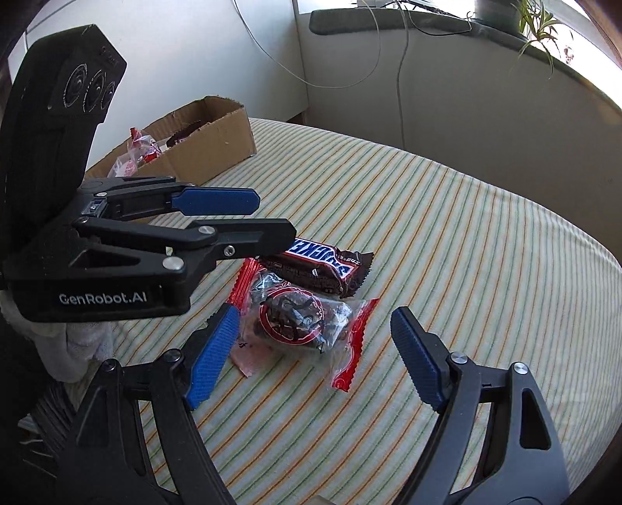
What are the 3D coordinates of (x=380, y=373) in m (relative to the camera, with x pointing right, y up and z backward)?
(0.038, -0.072, -0.117)

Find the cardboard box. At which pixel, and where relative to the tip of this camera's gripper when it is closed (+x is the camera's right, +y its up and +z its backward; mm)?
(210, 140), offset (-107, 145, -86)

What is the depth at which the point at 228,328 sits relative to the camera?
3.81 inches

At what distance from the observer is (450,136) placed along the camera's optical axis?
17.95 inches

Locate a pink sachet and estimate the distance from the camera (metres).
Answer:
(248, 357), 0.128 metres

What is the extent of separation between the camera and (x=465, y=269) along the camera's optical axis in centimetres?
14.6

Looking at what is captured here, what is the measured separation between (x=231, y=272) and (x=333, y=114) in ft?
2.03

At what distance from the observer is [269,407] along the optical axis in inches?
4.31

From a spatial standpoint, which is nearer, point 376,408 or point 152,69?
point 376,408

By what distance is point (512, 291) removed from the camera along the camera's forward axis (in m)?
0.13

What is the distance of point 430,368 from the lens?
0.07m

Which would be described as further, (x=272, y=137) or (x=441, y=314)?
(x=272, y=137)

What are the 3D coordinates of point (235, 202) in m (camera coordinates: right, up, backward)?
(-0.049, 0.027, -0.146)

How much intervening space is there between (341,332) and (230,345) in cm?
5.5

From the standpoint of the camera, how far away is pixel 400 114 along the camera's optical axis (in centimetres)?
50.1

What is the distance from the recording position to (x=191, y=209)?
13.6 cm

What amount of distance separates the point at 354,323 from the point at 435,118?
0.54 meters

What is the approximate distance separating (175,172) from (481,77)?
0.57 metres

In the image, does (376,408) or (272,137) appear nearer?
(376,408)

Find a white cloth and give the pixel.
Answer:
[78,342]
